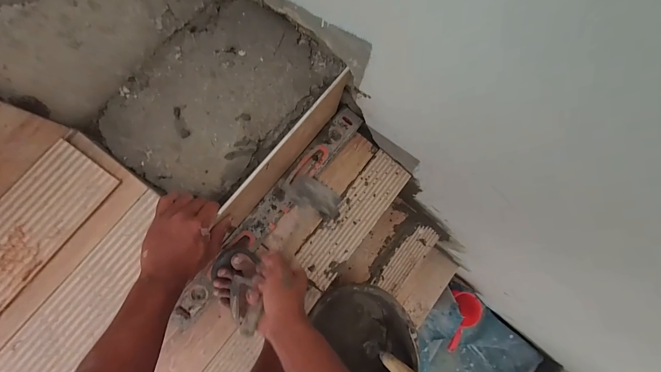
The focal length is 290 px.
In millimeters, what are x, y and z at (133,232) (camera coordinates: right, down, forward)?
(-285, 67, 419)

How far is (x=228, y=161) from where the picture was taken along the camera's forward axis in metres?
0.476

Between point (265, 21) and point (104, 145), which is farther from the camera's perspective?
point (265, 21)

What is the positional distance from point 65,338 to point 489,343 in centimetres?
186.2

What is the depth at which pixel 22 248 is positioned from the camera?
1.294 ft

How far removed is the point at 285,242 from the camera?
651mm

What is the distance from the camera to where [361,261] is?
0.887 metres

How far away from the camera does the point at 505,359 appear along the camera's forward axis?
1.686 meters

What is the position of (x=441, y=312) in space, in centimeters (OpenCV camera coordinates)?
(47.6, 54.1, 123.9)

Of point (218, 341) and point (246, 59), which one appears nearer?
point (246, 59)

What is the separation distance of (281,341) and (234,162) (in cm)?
27.9

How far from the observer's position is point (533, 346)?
1651mm

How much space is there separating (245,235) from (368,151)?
0.341 m

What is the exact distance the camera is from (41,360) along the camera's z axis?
15.32 inches

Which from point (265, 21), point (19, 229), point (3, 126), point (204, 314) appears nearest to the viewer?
point (3, 126)

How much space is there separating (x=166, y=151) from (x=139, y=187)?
71 mm

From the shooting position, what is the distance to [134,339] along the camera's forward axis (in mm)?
299

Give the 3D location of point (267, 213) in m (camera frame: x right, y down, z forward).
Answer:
(-0.137, 0.060, 0.629)

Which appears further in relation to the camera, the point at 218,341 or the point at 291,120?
the point at 218,341

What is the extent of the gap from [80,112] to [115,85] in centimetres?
6.4

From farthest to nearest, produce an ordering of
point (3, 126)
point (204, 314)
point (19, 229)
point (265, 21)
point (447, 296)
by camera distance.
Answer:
point (447, 296) > point (204, 314) > point (265, 21) > point (19, 229) > point (3, 126)

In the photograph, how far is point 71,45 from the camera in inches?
14.12

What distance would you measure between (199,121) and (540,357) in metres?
2.202
